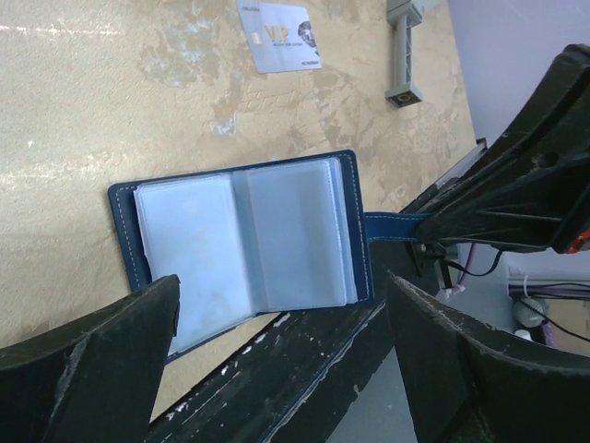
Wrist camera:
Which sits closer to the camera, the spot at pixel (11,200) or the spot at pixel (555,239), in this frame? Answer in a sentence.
That would be the spot at pixel (11,200).

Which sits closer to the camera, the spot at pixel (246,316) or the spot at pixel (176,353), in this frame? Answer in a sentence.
That would be the spot at pixel (176,353).

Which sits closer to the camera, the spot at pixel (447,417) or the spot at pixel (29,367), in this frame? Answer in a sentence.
That would be the spot at pixel (29,367).

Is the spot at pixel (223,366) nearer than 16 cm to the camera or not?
no

